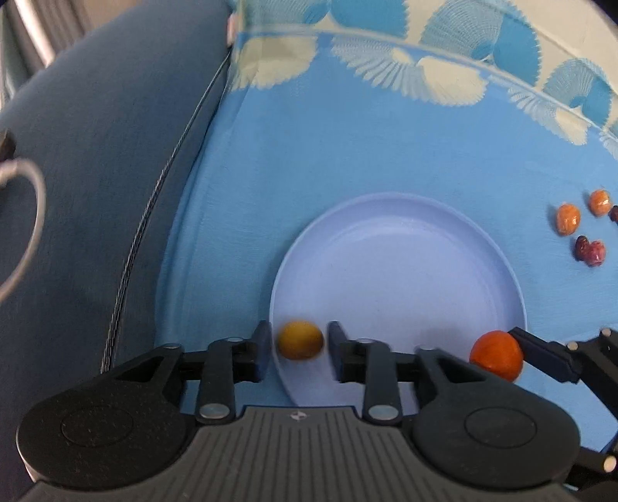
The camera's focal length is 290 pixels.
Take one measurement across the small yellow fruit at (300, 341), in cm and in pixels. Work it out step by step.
Actual size ≈ 2.3 cm
Opposite edges: (300, 320), (300, 360)
Size in pixels = 360 - 320 = 40 px
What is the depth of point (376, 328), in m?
0.197
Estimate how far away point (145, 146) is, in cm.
19.6
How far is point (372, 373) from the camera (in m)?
0.080
